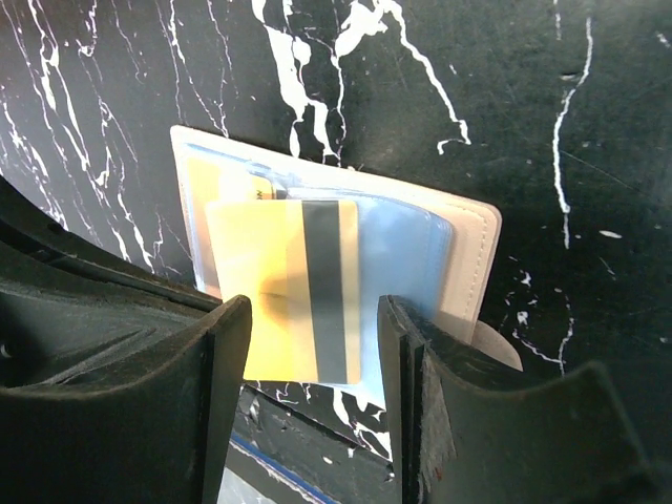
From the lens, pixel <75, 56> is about 22.8 cm away.
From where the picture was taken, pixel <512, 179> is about 11.2 cm away.
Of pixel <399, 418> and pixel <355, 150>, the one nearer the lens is pixel <399, 418>.
